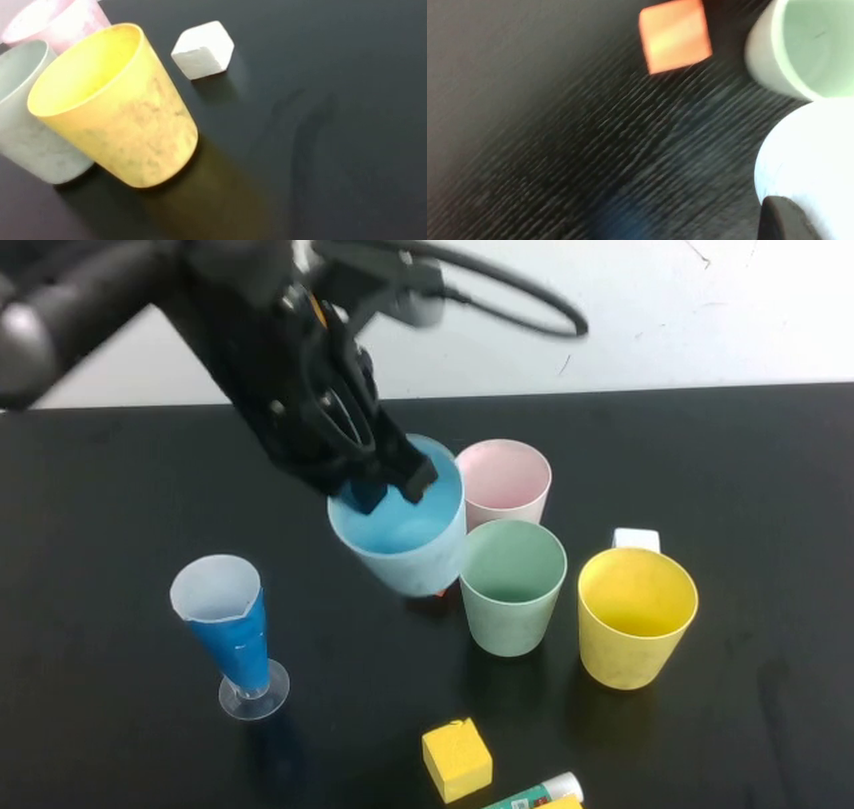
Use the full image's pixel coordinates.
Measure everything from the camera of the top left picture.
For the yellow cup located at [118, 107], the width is 2.2 inches.
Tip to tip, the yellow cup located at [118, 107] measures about 3.5 inches.
